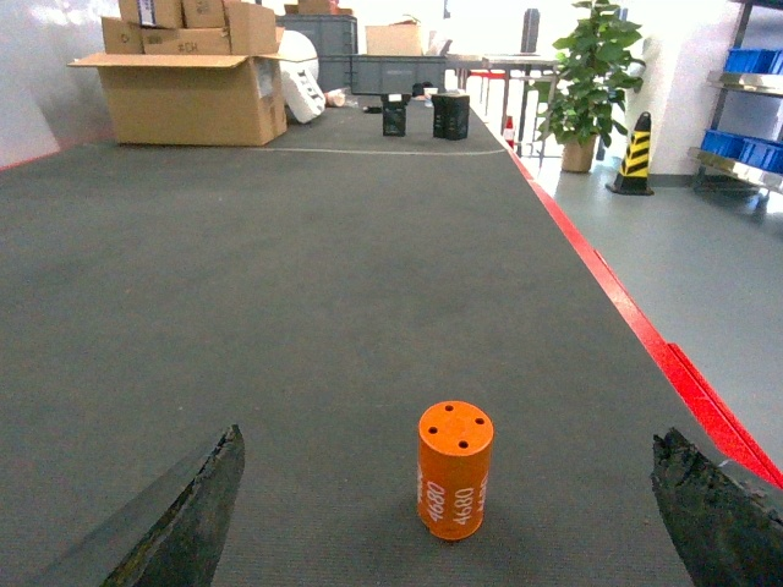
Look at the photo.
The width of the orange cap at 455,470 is 4.1 centimeters.
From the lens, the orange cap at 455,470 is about 27.6 centimeters away.
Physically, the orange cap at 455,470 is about 8.8 centimeters in length.
